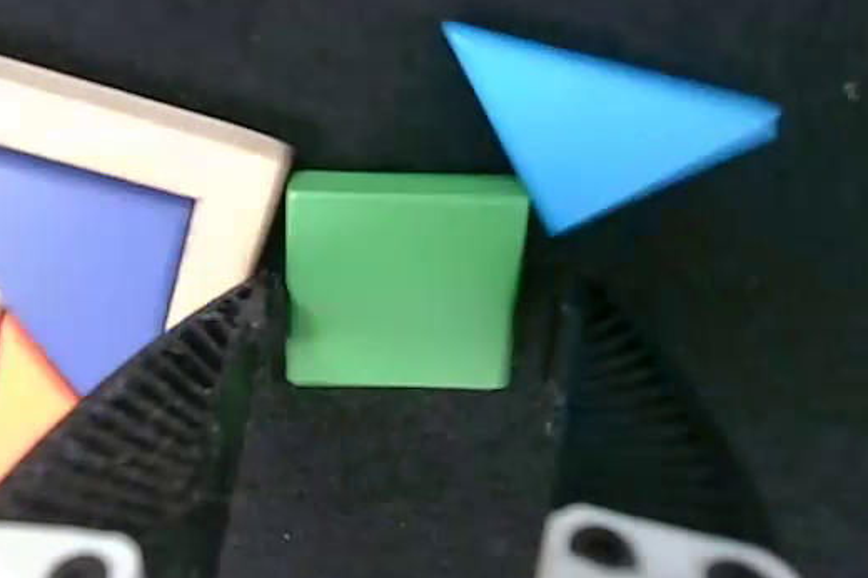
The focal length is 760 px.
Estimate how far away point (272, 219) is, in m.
0.12
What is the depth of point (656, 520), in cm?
7.9
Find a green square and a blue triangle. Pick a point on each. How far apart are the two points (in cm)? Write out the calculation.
Green square: pixel (401, 266), depth ≈ 11.5 cm
Blue triangle: pixel (598, 132), depth ≈ 10.6 cm
Offset across the image ≈ 3.3 cm
Depth offset = 11.5 - 10.6 = 0.9 cm
Straight-line distance = √(offset across the image² + depth offset²) = √(3.3² + 0.9²) = 3.4 cm
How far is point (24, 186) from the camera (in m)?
0.11
